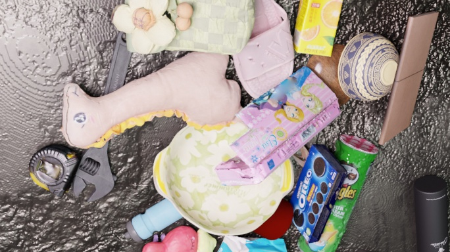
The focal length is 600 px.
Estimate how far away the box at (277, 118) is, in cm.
89.5
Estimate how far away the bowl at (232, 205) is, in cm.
93.3
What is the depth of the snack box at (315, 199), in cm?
101.4
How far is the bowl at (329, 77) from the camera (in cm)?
99.1
